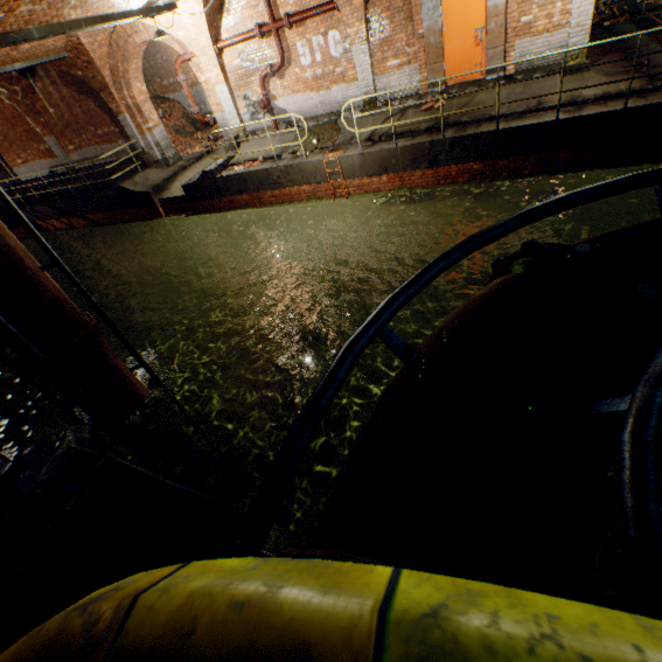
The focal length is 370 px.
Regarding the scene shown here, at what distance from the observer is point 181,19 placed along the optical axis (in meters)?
11.0

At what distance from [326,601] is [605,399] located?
125cm

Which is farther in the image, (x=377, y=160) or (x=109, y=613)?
(x=377, y=160)

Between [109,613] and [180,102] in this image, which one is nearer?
[109,613]

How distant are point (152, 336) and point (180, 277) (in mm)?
3046

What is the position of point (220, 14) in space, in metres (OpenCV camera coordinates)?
(-3.38, -9.65, 11.37)

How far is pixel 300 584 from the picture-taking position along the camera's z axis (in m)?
0.68

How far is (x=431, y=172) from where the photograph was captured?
10.3m

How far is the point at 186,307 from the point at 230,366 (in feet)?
16.2

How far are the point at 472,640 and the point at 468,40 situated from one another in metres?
12.7

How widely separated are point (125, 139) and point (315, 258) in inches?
391

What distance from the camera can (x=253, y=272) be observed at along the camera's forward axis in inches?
604

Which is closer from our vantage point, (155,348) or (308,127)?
(308,127)

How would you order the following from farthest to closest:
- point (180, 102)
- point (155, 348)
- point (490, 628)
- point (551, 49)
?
point (180, 102), point (155, 348), point (551, 49), point (490, 628)

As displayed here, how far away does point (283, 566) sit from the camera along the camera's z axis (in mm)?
764

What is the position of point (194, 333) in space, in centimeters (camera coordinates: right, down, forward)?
(-565, 8, 1544)

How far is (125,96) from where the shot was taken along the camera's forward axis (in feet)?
46.6

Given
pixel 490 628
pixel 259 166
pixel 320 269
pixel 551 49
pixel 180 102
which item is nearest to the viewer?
pixel 490 628

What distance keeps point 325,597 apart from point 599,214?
11803 millimetres

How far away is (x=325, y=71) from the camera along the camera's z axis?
37.6 ft

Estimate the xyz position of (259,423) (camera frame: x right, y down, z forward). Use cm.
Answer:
(-214, 276, 1121)

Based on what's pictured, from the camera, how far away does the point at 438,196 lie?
10.7m

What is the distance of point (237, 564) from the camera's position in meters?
0.80
